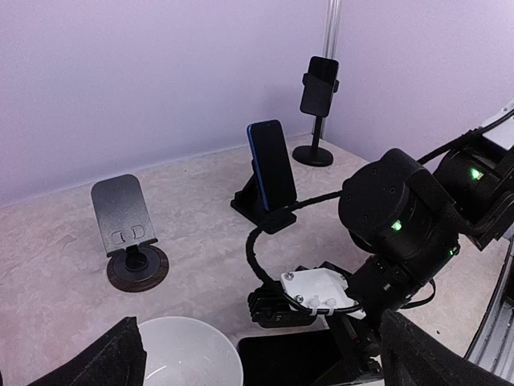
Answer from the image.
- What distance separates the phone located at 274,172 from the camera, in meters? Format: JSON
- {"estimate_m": 0.461}
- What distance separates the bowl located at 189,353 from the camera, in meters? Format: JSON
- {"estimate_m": 0.233}
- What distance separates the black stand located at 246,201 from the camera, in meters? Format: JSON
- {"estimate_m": 0.536}
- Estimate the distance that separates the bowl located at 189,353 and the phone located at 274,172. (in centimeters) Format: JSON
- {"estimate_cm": 30.7}
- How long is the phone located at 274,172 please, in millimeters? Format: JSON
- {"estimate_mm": 142}
